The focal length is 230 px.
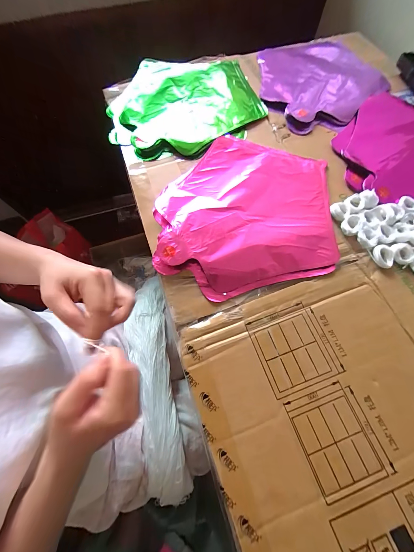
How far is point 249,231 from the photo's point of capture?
11.96 inches

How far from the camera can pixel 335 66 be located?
458 mm

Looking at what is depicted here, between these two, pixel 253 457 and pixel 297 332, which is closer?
pixel 253 457

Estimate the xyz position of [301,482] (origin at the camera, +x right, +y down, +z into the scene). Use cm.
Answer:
(8.8, 19.1, 22.8)

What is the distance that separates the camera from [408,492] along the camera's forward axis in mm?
224

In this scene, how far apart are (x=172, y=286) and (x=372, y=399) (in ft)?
0.806

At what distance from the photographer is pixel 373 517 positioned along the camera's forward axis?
218mm

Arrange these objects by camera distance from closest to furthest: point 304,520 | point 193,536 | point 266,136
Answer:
point 304,520 < point 266,136 < point 193,536

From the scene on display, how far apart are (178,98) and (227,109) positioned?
0.096m

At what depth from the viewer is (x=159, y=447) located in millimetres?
375

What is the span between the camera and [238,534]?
8.50 inches

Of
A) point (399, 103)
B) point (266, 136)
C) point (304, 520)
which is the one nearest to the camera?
point (304, 520)

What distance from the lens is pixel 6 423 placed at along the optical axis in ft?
0.730

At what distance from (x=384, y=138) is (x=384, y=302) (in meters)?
0.282

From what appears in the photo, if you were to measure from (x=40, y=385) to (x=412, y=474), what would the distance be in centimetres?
38.6

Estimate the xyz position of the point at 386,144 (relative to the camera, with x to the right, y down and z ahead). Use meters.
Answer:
(0.288, -0.212, 0.367)

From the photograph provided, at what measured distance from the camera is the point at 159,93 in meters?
0.408

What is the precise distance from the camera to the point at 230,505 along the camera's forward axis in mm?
222

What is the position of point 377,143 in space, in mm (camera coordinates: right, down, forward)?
(275, -215, 369)

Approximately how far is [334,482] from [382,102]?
0.576 m

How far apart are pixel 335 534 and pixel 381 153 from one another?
47.1 cm

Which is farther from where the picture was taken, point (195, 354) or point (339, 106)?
point (339, 106)

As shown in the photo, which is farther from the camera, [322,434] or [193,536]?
[193,536]
